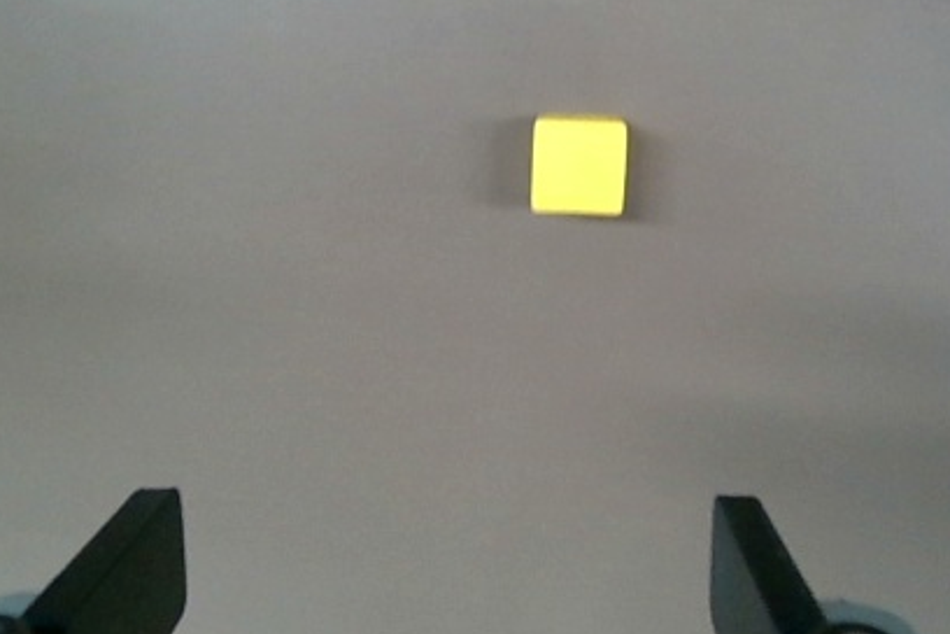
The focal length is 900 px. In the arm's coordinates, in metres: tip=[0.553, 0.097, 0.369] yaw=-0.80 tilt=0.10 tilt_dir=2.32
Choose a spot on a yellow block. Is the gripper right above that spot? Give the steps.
Yellow block: pixel (580, 152)
Spot straight below the gripper: (556, 218)
Error right in the image ~ 0.016 m
Error up in the image ~ 0.043 m
Image right, in the arm's axes = (cos(yaw), sin(yaw)) = (cos(-0.80), sin(-0.80)) = (0.697, -0.717)
Image up, in the arm's axes = (-sin(yaw), cos(yaw)) = (0.717, 0.697)
Move = error right * image right + error up * image up = 0.016 * (0.697, -0.717) + 0.043 * (0.717, 0.697) = (0.042, 0.018) m
New position = tip + move = (0.553, 0.097) + (0.042, 0.018) = (0.595, 0.115) m
Length of the move = sqrt(0.042**2 + 0.018**2) = 0.046 m
Lined up (within 0.02 m)? 0.046 >= 0.02, so no
